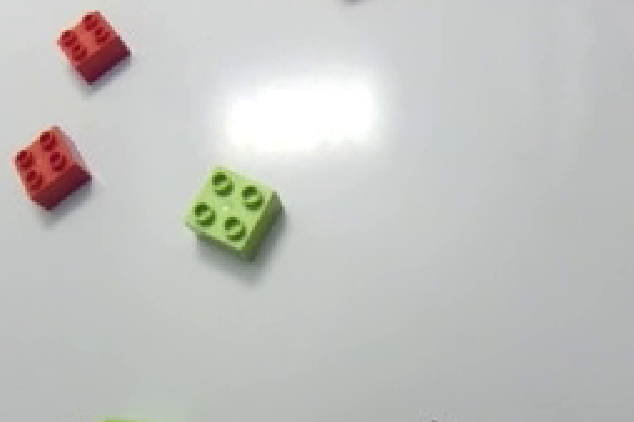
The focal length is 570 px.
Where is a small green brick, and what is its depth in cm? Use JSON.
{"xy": [235, 211], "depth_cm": 24.8}
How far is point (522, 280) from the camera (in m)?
0.23
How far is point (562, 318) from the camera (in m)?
0.22
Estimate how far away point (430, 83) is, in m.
0.26
